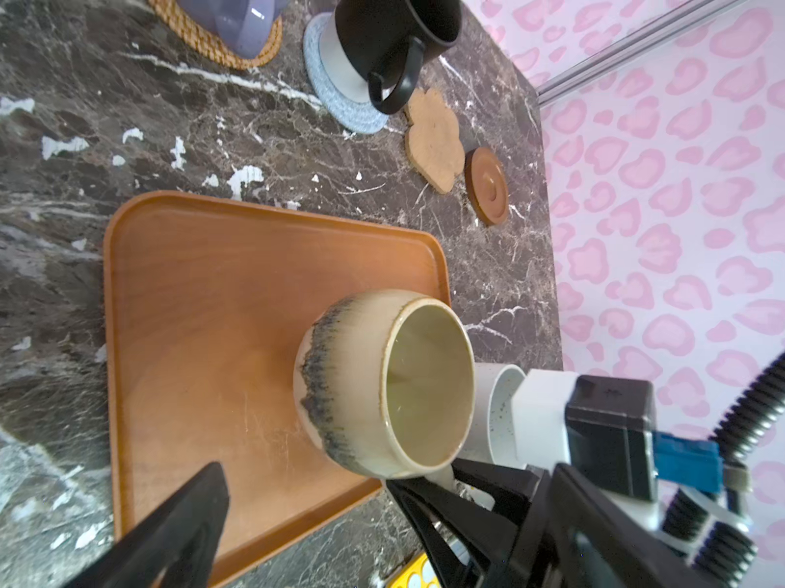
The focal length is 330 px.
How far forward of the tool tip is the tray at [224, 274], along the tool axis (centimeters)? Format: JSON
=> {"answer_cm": 14.7}
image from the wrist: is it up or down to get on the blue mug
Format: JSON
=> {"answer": "up"}
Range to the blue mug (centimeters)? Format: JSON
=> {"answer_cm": 18.8}
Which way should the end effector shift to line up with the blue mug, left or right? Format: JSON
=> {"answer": "left"}
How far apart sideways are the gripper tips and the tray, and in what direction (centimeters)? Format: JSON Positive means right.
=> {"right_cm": -10.6}
